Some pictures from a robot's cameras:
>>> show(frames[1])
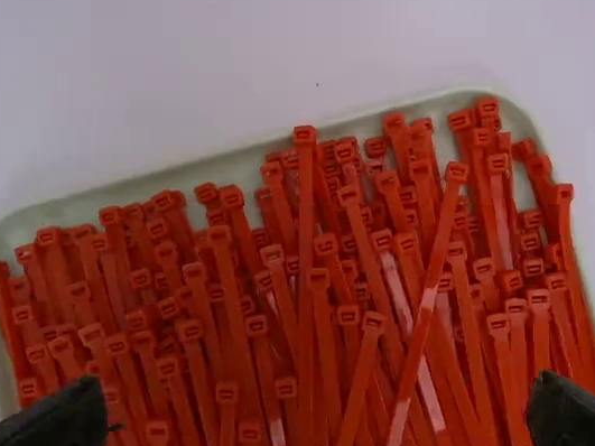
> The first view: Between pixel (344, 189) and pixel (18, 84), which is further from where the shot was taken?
Pixel (18, 84)
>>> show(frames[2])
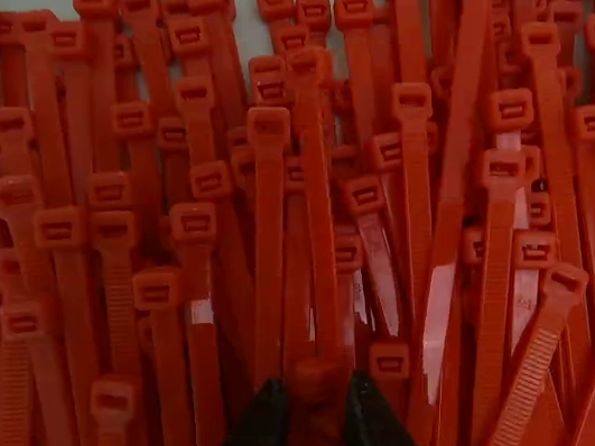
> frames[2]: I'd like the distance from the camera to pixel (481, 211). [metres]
0.094 m
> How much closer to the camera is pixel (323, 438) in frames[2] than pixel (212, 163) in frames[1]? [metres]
0.111 m
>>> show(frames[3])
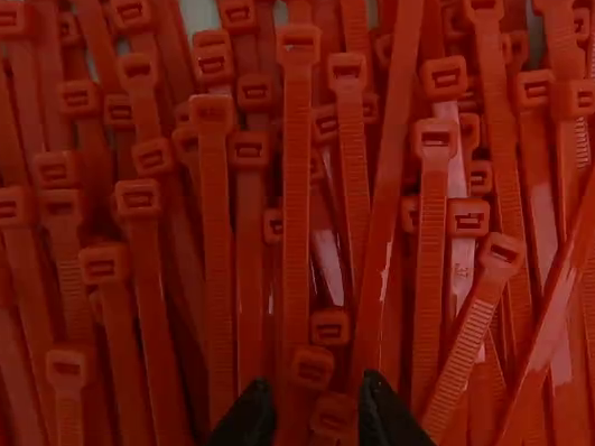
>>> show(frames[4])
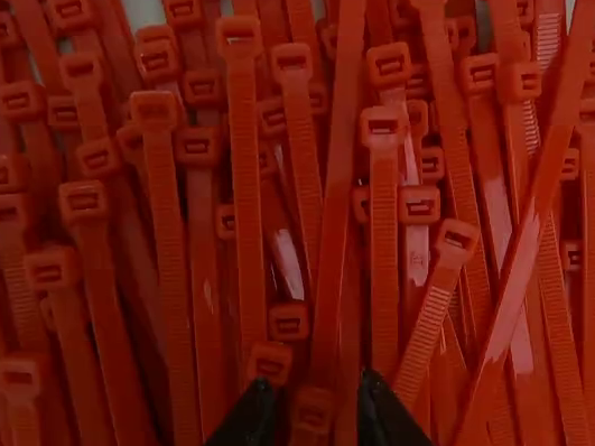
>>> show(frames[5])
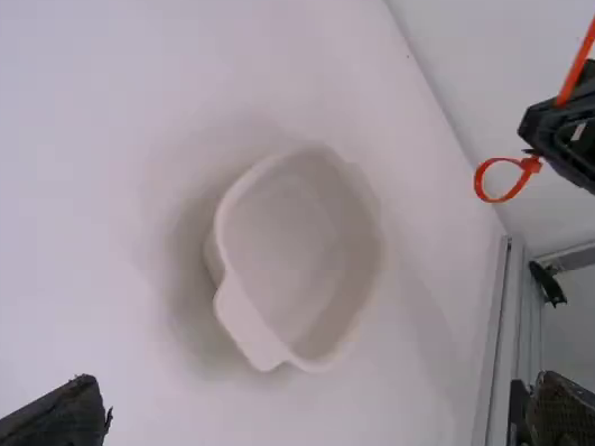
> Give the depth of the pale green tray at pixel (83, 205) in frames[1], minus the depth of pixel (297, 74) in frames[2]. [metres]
0.105 m
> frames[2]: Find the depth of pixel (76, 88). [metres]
0.106 m
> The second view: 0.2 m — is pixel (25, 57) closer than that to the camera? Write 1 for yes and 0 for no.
1
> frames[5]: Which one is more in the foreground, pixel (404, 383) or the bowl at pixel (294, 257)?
The bowl at pixel (294, 257)
